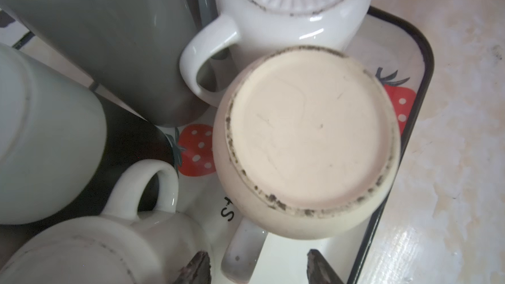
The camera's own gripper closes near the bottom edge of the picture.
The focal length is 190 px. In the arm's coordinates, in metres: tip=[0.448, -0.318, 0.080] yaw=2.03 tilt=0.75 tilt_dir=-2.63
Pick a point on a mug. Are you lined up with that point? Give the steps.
Mug: pixel (93, 272)
Where the gripper would land if it went straight down: (255, 259)
Offset right in the image ≈ -0.064 m
Offset up in the image ≈ 0.002 m
Image right, in the arm's axes = (cos(yaw), sin(yaw)) = (cos(2.03), sin(2.03)) = (-0.443, 0.896)
Image up, in the arm's axes = (-sin(yaw), cos(yaw)) = (-0.896, -0.443)
Move = offset right · image right + offset up · image up = -0.064 · (-0.443, 0.896) + 0.002 · (-0.896, -0.443) = (0.027, -0.058) m
New position = tip + move = (0.448, -0.318) + (0.027, -0.058) = (0.475, -0.376) m
Length of the move = √(0.027² + (-0.058)²) = 0.064 m
Lined up (within 0.02 m)? 0.064 ≥ 0.02, so no
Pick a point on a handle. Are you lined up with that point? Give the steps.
Handle: pixel (122, 204)
Where the gripper would land if it went straight down: (255, 259)
Offset right in the image ≈ -0.065 m
Offset up in the image ≈ 0.027 m
Image right, in the arm's axes = (cos(yaw), sin(yaw)) = (cos(2.03), sin(2.03)) = (-0.443, 0.896)
Image up, in the arm's axes = (-sin(yaw), cos(yaw)) = (-0.896, -0.443)
Move = offset right · image right + offset up · image up = -0.065 · (-0.443, 0.896) + 0.027 · (-0.896, -0.443) = (0.005, -0.070) m
New position = tip + move = (0.448, -0.318) + (0.005, -0.070) = (0.453, -0.388) m
Length of the move = √(0.005² + (-0.070)²) = 0.070 m
Lined up (within 0.02 m)? 0.070 ≥ 0.02, so no
